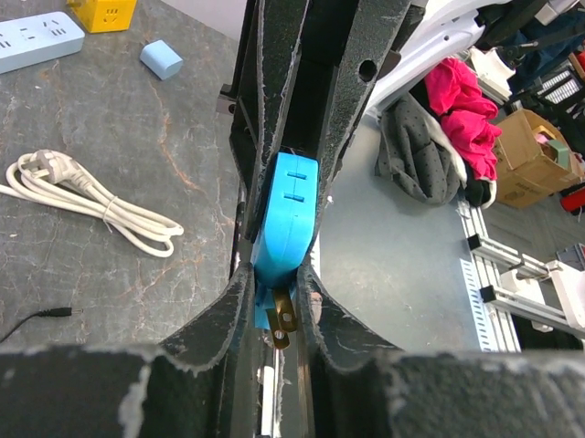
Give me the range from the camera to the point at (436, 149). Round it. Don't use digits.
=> Seventy-seven centimetres
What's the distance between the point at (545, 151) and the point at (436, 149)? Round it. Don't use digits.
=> Two hundred thirty-seven centimetres
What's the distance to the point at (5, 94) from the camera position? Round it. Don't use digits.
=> Forty-two centimetres
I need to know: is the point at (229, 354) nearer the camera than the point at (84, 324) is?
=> Yes
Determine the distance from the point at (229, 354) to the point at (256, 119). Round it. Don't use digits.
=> Fourteen centimetres
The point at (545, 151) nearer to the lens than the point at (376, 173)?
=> No
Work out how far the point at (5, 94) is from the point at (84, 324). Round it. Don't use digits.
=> Twenty-seven centimetres
